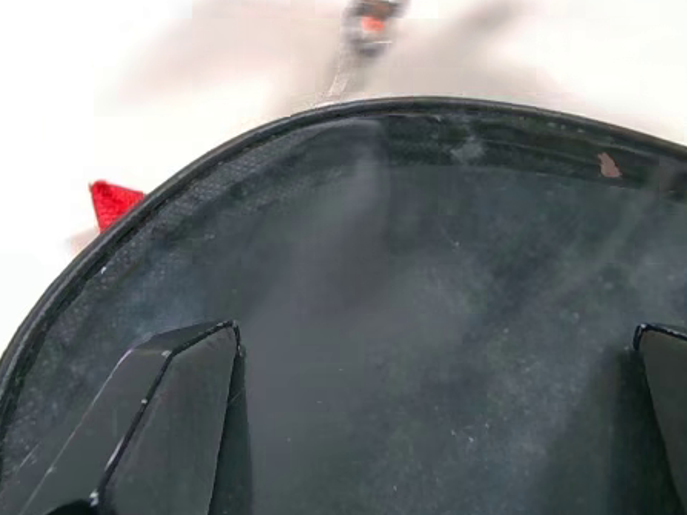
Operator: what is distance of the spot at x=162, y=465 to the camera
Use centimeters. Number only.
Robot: 6.9
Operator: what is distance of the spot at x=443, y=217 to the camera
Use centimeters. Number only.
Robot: 12.6
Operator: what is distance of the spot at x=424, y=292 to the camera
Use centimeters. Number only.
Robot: 11.4
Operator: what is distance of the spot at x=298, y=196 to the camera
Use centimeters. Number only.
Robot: 12.6
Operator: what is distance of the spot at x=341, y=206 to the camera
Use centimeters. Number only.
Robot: 12.6
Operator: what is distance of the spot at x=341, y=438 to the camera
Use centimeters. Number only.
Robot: 9.7
